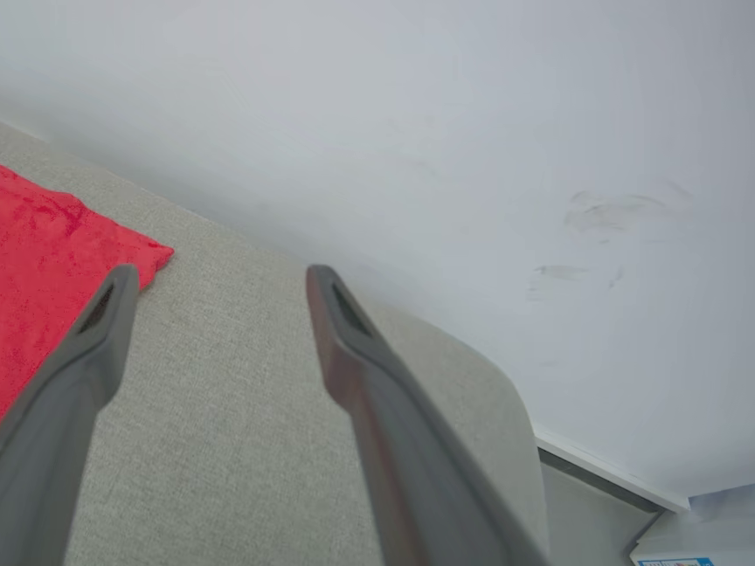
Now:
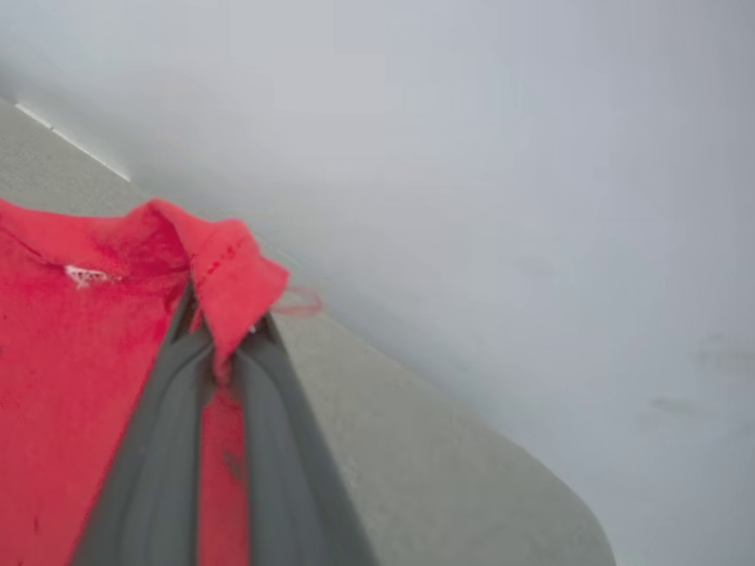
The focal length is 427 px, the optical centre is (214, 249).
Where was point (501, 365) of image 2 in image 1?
[408, 268]
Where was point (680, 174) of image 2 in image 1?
[515, 62]
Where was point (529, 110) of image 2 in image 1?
[389, 24]
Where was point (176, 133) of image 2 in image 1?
[86, 95]
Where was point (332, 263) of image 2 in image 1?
[251, 200]
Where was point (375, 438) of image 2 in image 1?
[296, 325]
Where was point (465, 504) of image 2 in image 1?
hidden
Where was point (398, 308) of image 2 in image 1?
[315, 233]
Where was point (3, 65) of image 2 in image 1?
out of view
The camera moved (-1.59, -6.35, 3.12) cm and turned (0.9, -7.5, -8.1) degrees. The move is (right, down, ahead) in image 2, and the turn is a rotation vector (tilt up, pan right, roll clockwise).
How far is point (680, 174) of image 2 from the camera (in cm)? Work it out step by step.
Same point in image 1: (515, 62)
Lens distortion: too large to triangulate
Depth by eye ≈ 30.6 cm
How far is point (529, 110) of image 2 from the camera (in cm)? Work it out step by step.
Same point in image 1: (389, 24)
Lens distortion: small
Without the rotation = (389, 24) rotated by (-0.9, 7.5, 8.1) degrees = (489, 49)
Shift in y = 49 − 110 = -61 px
Pixels from centre = 49 − 249 = -200 px
Depth = (focal length × move down − pixels from centre × move ahead) / shift = (427 × (-6.35) − (-200) × 3.12) / (-61) = (-2711.45 − (-624)) / (-61) = -2087.45 / (-61) = 34.2 cm
